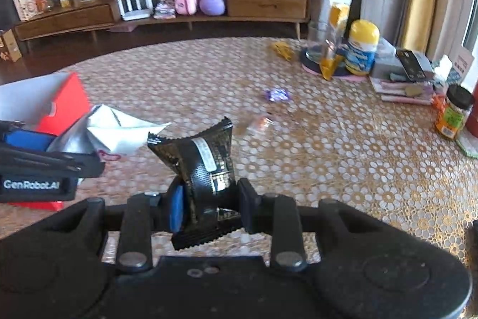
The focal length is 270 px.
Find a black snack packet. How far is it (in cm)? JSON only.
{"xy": [201, 158], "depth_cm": 13.4}
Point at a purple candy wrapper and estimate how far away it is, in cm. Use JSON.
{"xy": [276, 94], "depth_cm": 45.8}
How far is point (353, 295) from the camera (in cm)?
4.0
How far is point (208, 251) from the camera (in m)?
0.275
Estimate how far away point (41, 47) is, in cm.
212.5
